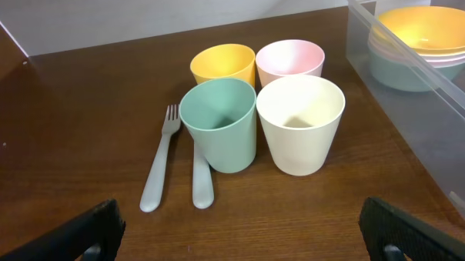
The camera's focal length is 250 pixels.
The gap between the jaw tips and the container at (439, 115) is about eight inches.
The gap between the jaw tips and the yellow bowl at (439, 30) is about sixteen inches.
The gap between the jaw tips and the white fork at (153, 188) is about eight inches.
